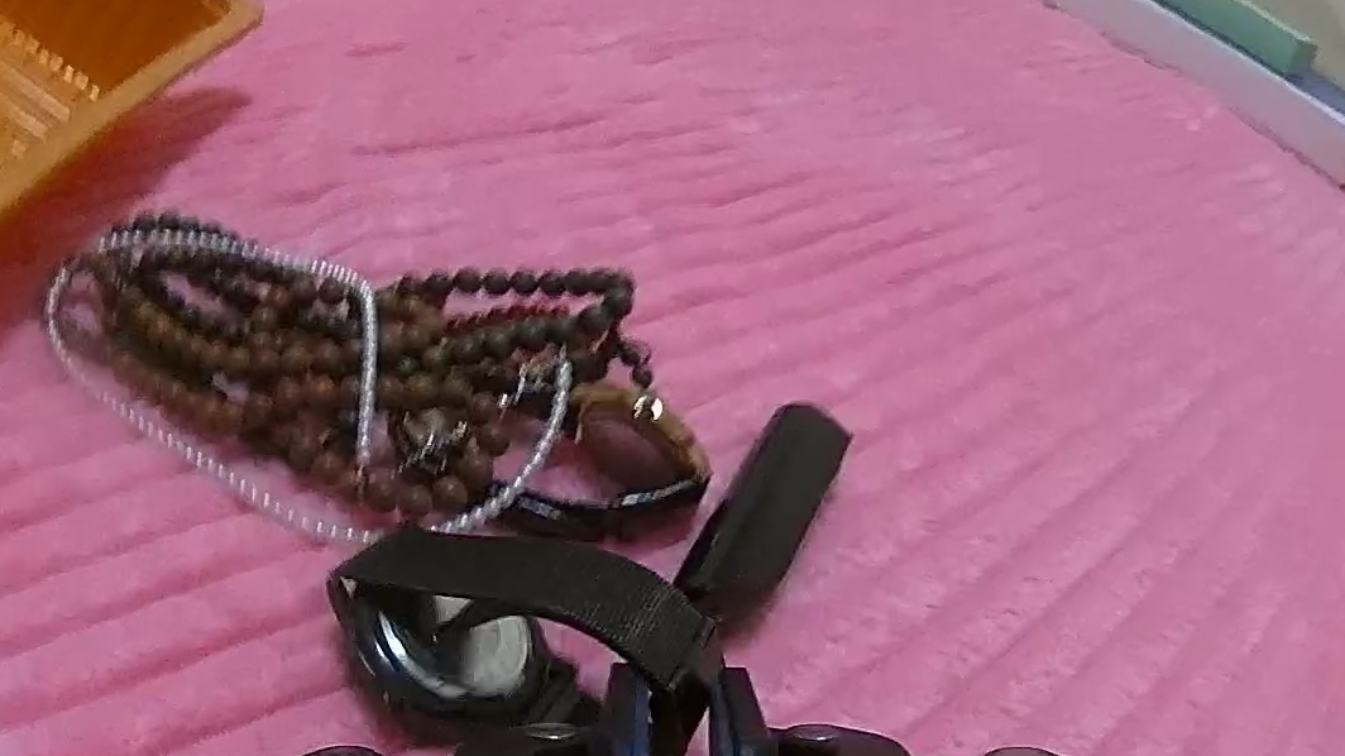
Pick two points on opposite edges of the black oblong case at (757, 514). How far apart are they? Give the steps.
Actual size ≈ 2.1 cm
Edge pixels: (724, 494), (804, 542)
Size in the image = √((804 - 724)² + (542 - 494)²) = 93 px
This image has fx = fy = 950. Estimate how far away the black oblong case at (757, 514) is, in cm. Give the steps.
Distance from the camera = focal length · actual size / size in the image = 950 · 2.1 / 93 = 21.5 cm
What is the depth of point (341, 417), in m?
0.214
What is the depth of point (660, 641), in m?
0.127
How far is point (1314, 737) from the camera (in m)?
0.214
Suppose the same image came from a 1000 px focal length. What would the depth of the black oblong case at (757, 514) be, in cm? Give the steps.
Distance from the camera = focal length · actual size / size in the image = 1000 · 2.1 / 93 = 22.6 cm
